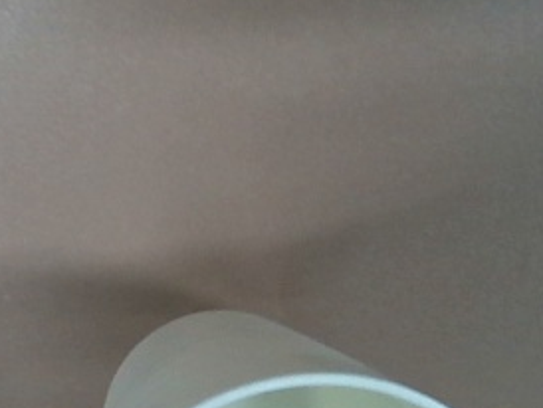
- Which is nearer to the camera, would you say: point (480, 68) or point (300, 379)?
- point (300, 379)
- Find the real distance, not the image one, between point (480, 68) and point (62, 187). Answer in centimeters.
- about 11.3 centimetres
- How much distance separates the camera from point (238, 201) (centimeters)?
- about 21.0 centimetres
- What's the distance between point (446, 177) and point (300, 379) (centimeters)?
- about 10.7 centimetres
